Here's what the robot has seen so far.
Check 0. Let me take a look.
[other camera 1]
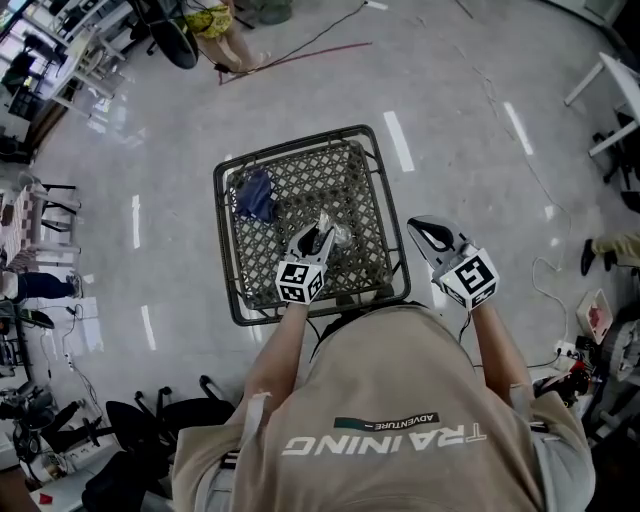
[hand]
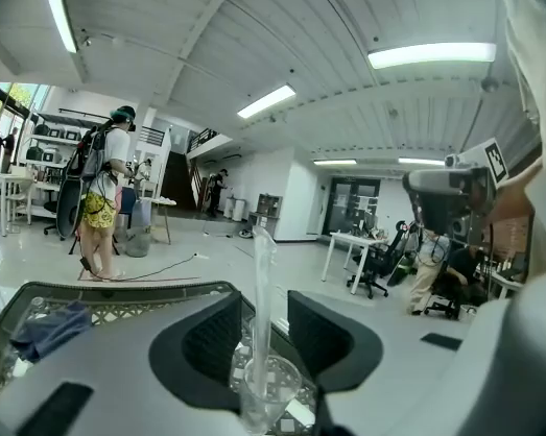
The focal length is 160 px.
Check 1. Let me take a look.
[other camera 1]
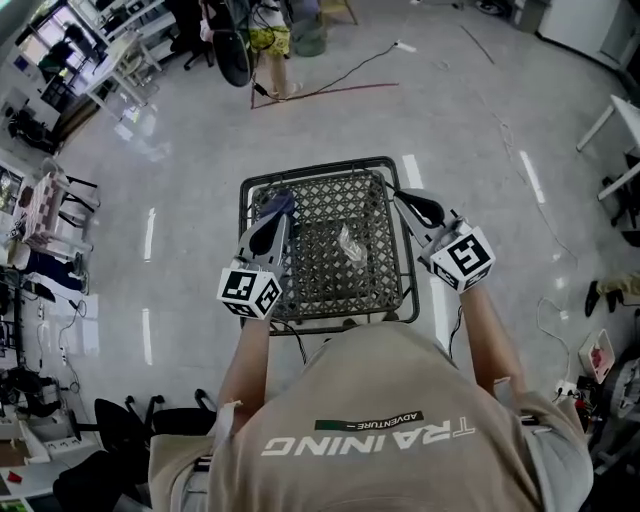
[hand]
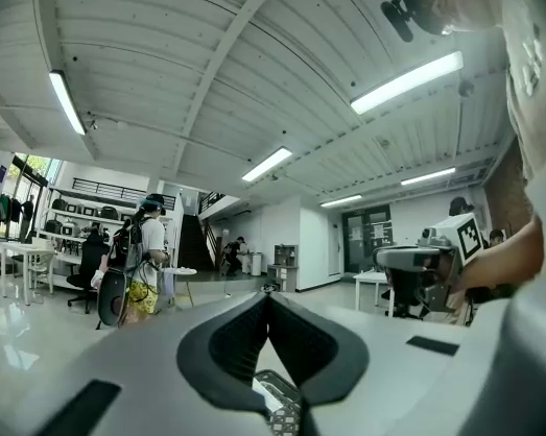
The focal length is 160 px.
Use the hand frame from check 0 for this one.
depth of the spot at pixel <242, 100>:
2.59 meters
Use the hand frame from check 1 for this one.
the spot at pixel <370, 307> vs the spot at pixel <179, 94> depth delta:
1.17 meters
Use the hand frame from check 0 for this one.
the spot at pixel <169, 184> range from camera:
6.07 meters
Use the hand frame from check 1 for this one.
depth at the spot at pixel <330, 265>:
5.11 meters
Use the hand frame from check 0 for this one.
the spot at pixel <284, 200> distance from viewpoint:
4.39 meters
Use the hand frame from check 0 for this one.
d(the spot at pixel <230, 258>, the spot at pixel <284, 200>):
2.40 meters
